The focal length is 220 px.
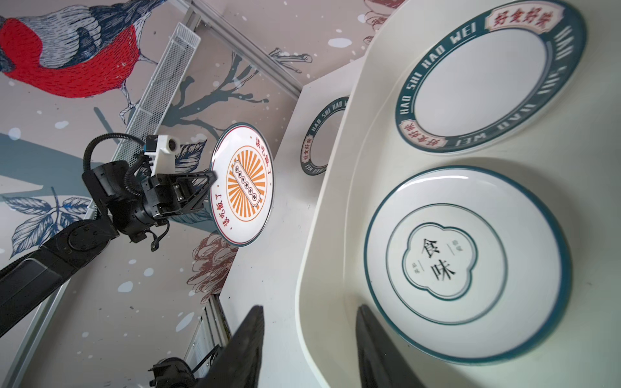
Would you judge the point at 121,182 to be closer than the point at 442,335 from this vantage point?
No

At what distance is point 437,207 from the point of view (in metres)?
0.248

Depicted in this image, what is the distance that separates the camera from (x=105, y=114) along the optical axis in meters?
0.543

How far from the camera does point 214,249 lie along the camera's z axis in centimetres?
72.5

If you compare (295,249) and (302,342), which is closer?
(302,342)

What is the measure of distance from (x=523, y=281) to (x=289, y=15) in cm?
62.3

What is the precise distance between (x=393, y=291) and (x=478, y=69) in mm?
271

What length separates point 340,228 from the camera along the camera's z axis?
31.1 centimetres

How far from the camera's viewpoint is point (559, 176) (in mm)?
191

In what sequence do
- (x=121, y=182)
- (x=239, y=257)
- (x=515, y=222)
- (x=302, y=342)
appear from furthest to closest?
(x=239, y=257) → (x=121, y=182) → (x=302, y=342) → (x=515, y=222)

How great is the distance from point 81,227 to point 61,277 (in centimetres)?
7.2

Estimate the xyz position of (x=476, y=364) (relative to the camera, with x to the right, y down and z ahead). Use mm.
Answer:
(132, 129, 172)

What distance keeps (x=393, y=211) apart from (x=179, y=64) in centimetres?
62.5

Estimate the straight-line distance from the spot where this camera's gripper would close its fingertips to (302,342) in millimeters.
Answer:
178

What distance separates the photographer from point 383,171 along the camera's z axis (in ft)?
1.101

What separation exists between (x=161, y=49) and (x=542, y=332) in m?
0.835

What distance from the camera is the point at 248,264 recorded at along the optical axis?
597mm

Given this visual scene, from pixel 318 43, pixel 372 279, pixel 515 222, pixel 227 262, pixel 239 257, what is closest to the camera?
pixel 515 222

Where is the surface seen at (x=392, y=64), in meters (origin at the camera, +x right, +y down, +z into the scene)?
(0.132, -0.189, 0.348)

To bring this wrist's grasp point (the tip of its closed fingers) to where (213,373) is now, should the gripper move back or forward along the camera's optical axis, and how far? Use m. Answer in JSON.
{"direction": "back", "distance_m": 0.034}

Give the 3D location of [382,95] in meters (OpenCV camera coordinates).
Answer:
(0.117, -0.143, 0.349)

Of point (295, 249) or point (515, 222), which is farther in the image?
point (295, 249)

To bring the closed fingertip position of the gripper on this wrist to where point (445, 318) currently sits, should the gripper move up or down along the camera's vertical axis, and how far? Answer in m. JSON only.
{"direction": "down", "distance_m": 0.063}

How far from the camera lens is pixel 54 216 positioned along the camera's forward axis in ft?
1.707

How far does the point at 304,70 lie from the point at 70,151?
2.103 feet

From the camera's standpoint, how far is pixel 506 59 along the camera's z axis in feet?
0.800

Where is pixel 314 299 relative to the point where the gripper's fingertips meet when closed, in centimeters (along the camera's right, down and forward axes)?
(0.8, 7.7, 17.9)
